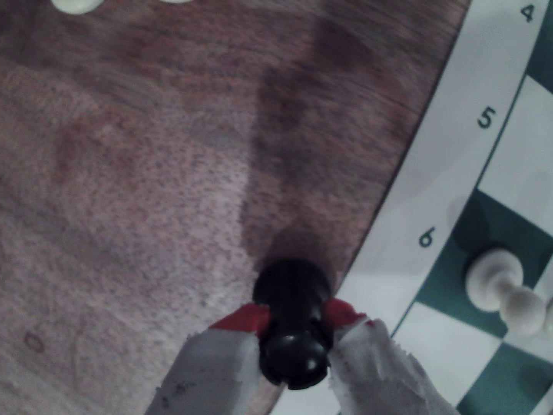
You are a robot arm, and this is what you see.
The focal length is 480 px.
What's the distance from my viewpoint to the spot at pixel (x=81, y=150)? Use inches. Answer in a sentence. Relative to the camera, the spot at pixel (x=81, y=150) sits at a depth of 5 inches.
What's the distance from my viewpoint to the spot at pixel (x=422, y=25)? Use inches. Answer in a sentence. Relative to the camera, the spot at pixel (x=422, y=25) sits at a depth of 4 inches.
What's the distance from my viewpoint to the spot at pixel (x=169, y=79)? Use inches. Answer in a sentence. Relative to the camera, the spot at pixel (x=169, y=79) sits at a depth of 5 inches.
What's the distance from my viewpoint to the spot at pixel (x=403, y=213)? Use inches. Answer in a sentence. Relative to the camera, the spot at pixel (x=403, y=213) sits at a depth of 5 inches.
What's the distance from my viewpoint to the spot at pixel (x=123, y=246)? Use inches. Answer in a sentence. Relative to the camera, the spot at pixel (x=123, y=246) sits at a depth of 5 inches.
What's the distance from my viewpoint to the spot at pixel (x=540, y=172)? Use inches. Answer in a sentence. Relative to the camera, the spot at pixel (x=540, y=172) sits at a depth of 5 inches.
